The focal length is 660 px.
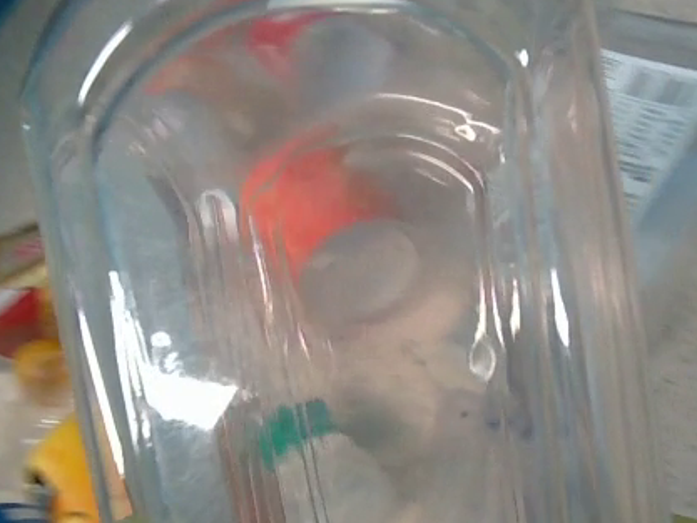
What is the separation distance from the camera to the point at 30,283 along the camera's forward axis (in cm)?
34.5

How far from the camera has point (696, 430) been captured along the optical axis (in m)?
0.22

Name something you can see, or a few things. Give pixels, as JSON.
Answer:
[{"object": "clear bottle", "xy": [353, 306]}]

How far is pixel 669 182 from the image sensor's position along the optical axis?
21.8 cm

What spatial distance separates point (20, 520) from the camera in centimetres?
29.3

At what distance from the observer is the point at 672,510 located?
0.688ft

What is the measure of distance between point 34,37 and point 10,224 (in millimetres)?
244

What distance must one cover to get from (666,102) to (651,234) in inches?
2.28

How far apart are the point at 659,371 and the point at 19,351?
0.30 m

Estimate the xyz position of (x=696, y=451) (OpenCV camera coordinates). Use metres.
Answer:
(0.123, 0.067, 0.215)

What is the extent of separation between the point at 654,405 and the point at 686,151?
0.09m

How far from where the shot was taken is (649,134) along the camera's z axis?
0.757ft

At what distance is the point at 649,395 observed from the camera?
0.752 ft

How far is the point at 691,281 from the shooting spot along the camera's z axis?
0.810ft

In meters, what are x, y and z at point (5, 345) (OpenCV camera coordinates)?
(-0.181, 0.045, 0.367)
